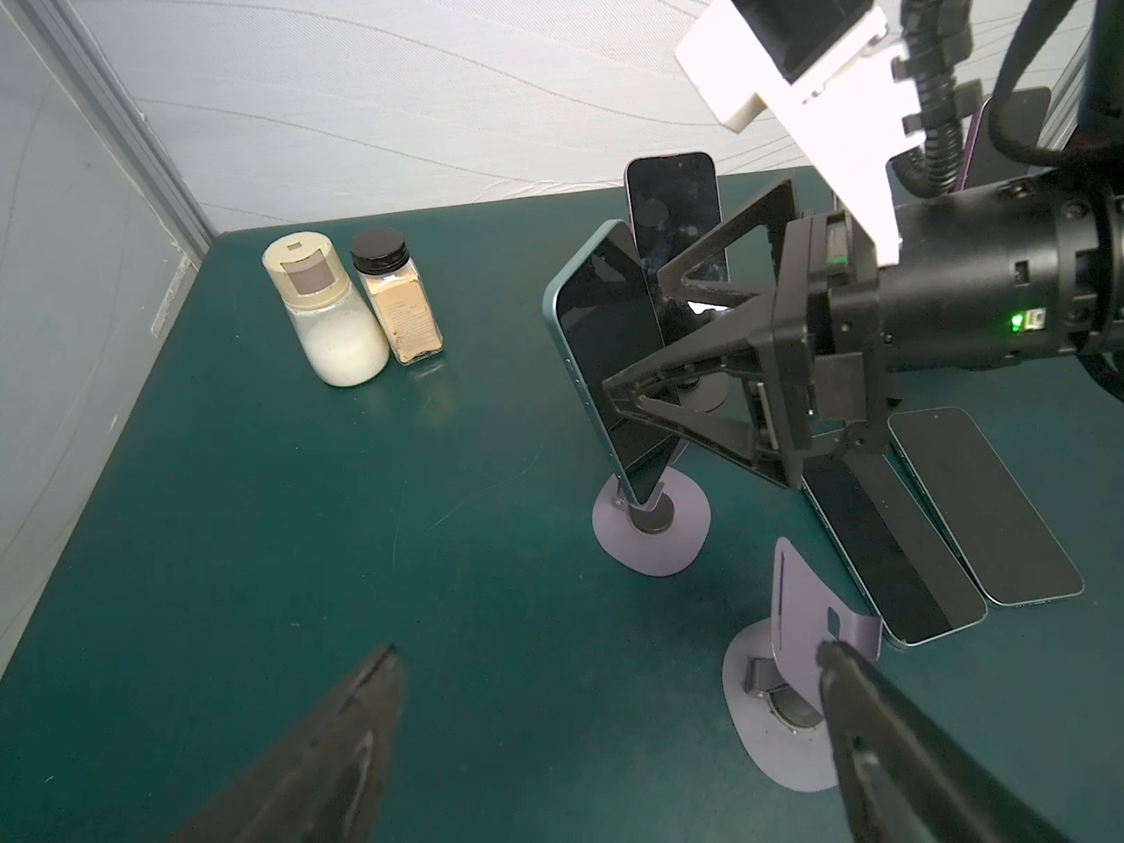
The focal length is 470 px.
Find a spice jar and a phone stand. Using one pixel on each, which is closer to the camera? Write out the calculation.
Spice jar: at (337, 329), depth ≈ 38.6 cm
Phone stand: at (782, 654), depth ≈ 18.9 cm
Comparison: 18.9 < 38.6
Closer: phone stand
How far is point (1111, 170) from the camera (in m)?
0.133
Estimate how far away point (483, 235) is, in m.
0.572
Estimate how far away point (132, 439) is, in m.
0.390
